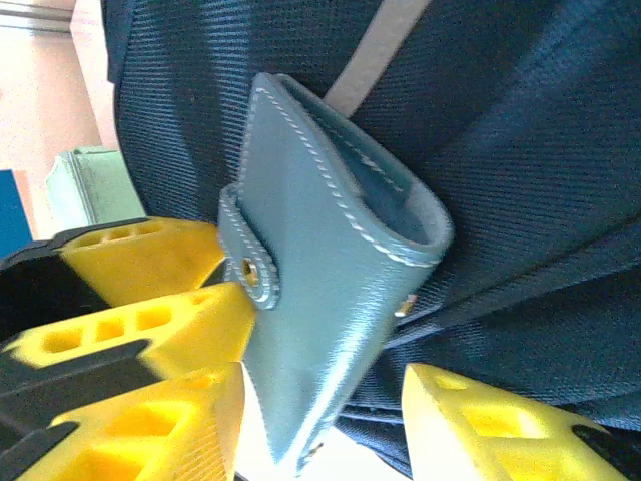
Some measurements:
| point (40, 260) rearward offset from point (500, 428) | 8.0 cm |
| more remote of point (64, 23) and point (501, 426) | Point (64, 23) |
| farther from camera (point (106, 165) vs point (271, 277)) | Point (106, 165) |
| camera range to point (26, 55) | 63.3 cm |
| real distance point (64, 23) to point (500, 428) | 83.7 cm |
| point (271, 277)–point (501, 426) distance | 6.9 cm |
